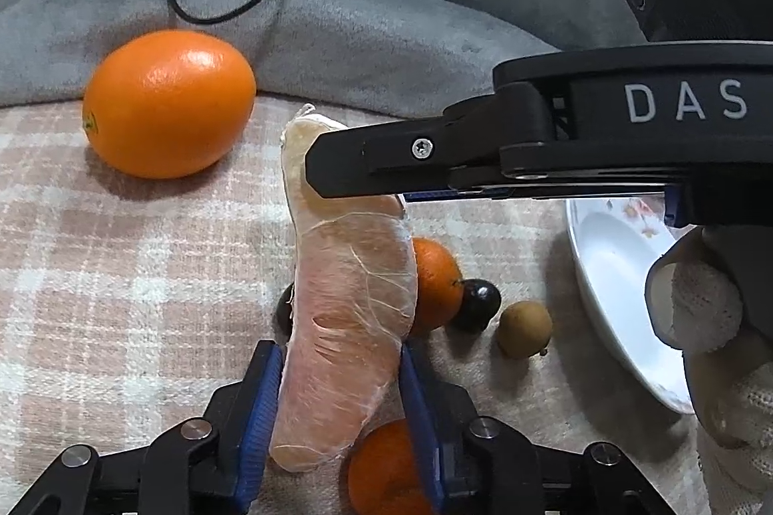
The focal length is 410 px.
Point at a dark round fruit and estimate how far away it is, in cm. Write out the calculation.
Position in the image: (477, 302)
Edges: (469, 334), (485, 280)
Apparent span = sqrt((485 - 469)^2 + (334 - 280)^2) = 56 px
Physical span ≈ 2.5 cm
Distance from the camera = focal length * physical span / apparent span = 410 * 2.5 / 56 = 18.3 cm
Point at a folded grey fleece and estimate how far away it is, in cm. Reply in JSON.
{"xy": [82, 4], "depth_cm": 15.5}
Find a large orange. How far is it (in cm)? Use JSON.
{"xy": [168, 103], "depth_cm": 13.4}
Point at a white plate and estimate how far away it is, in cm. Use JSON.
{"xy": [614, 296], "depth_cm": 23.1}
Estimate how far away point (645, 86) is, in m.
0.04
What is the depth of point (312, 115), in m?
0.12
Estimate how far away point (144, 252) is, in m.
0.15
